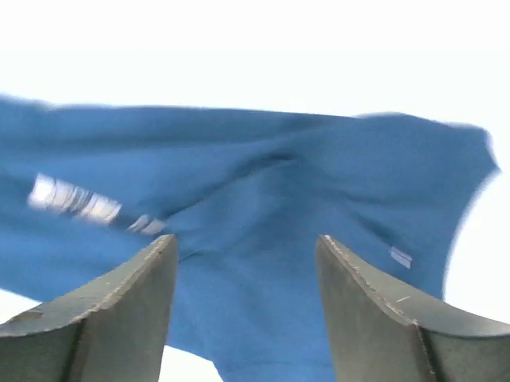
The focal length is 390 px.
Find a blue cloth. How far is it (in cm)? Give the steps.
Location: (247, 184)
Endpoints: (193, 352), (210, 109)
Size in the image = √((210 − 193)² + (352 − 109)²) = 244 px
True size ≈ 20.9 cm
Distance from the camera = focal length × true size / size in the image = 390 × 20.9 / 244 = 33.4 cm
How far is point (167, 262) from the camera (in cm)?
13.5
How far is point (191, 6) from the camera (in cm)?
31.3
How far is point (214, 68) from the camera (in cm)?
31.5
